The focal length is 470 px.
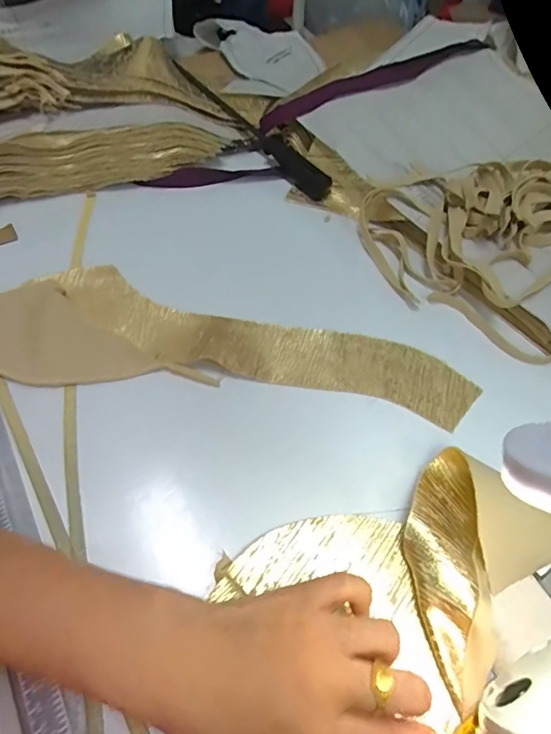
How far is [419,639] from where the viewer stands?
273mm

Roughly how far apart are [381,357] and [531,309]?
135mm

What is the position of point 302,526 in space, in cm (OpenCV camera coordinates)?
(1.7, 10.2, 30.0)

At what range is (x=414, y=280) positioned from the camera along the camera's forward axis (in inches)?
16.74

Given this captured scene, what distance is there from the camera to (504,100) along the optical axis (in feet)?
1.600

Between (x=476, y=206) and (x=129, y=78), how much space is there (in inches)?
14.02

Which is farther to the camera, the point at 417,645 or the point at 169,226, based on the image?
the point at 169,226

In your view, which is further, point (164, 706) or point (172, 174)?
point (172, 174)

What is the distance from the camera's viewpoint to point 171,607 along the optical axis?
0.741 feet

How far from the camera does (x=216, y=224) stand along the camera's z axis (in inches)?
19.08

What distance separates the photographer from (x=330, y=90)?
48.7 centimetres

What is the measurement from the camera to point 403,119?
0.481 metres

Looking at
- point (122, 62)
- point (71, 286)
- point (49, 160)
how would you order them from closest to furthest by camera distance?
point (71, 286) < point (49, 160) < point (122, 62)

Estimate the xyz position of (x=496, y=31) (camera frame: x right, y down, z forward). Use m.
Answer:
(0.297, -0.451, 0.631)

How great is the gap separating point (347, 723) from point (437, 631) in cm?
8.1

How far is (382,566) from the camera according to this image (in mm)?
293

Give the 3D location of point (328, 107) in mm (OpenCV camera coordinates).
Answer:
(54, -265, 481)

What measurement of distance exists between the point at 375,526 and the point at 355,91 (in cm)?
42.8

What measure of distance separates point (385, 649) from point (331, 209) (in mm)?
388

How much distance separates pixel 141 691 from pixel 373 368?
10.08 inches

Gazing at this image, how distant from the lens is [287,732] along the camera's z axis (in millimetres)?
201

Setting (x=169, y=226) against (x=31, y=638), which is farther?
(x=169, y=226)

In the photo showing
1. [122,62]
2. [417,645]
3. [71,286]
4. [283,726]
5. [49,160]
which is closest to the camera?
[283,726]
